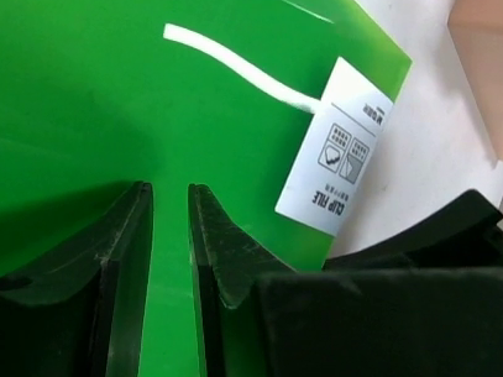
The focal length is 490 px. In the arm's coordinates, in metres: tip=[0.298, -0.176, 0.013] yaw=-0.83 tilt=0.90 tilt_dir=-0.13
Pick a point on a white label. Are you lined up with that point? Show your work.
White label: at (321, 187)
Where the gripper would land if it went straight down: (152, 184)
Error right in the picture ≈ 0.100 m
Error up in the picture ≈ -0.034 m
Picture right, in the arm's axes = (cos(yaw), sin(yaw)) = (cos(-0.83), sin(-0.83)) = (0.675, -0.738)
Picture up, in the arm's axes = (-sin(yaw), cos(yaw)) = (0.738, 0.675)
Move = error right * picture right + error up * picture up = 0.100 * (0.675, -0.738) + (-0.034) * (0.738, 0.675) = (0.042, -0.097) m
Target = tip + move = (0.298, -0.176) + (0.042, -0.097) = (0.340, -0.273) m
Distance to move = sqrt(0.042^2 + (-0.097)^2) = 0.106 m
Lined up (within 0.02 m)? 0.106 >= 0.02, so no
